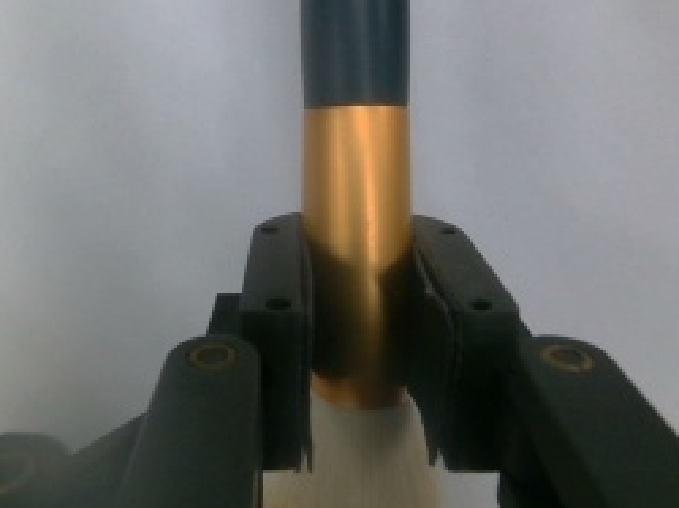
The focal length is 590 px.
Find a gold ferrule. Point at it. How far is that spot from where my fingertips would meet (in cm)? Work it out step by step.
Where the fingertips would meet: at (347, 261), depth ≈ 11.2 cm
Gold ferrule: at (354, 207), depth ≈ 7.7 cm
Forward = object depth - fingertip depth = 7.7 - 11.2 = -3.5 cm
Right of the fingertips ≈ -0.2 cm
Down from the fingertips ≈ -0.9 cm
Straight-line distance = sqrt(forward^2 + right^2 + down^2) = sqrt((-3.5)^2 + (-0.2)^2 + (-0.9)^2) = 3.6 cm
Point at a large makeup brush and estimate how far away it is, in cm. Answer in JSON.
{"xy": [354, 506], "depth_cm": 7.7}
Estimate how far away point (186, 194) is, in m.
0.142
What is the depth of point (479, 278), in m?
0.077
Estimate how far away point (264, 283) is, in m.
0.077
